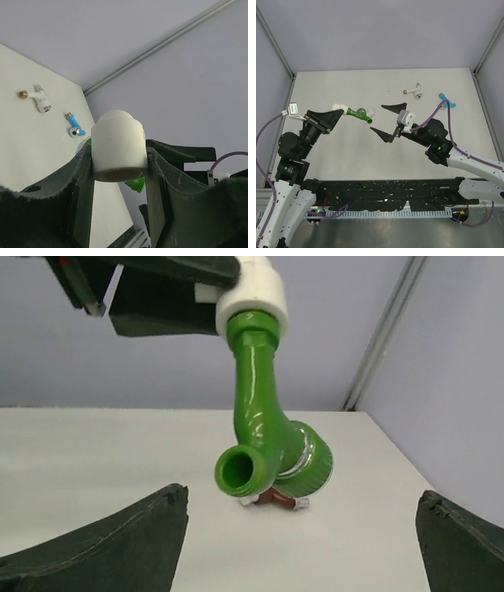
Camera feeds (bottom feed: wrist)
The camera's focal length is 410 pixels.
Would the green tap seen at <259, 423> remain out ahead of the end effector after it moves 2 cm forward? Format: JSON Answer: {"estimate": true}
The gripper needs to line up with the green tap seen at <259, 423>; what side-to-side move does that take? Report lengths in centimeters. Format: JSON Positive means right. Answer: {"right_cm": -1.8}
